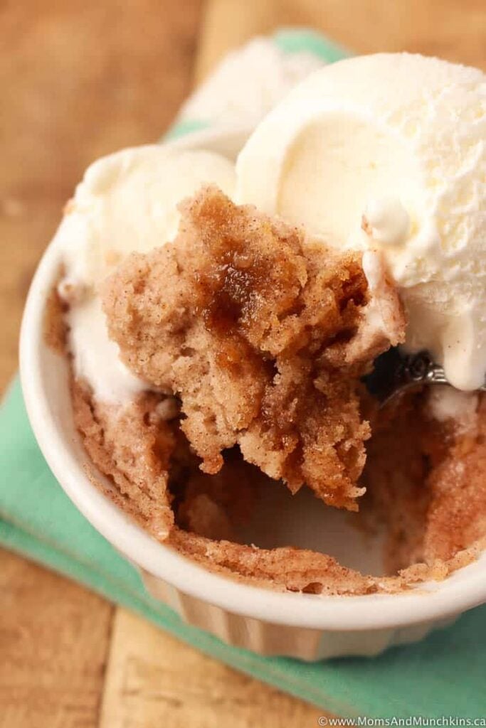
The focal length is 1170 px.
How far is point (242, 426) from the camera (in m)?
0.174
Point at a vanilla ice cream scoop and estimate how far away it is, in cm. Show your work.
Position in the image: (116, 232)
Edge pixels: (74, 372), (157, 145)
Size in pixels = √((157 - 74)² + (372 - 145)²) = 242 px
Physical size ≈ 4.0 cm
Depth = focal length · physical size / size in pixels = 1170 · 4.0 / 242 = 19.3 cm
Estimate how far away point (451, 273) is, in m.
0.174
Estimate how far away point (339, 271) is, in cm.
17.3
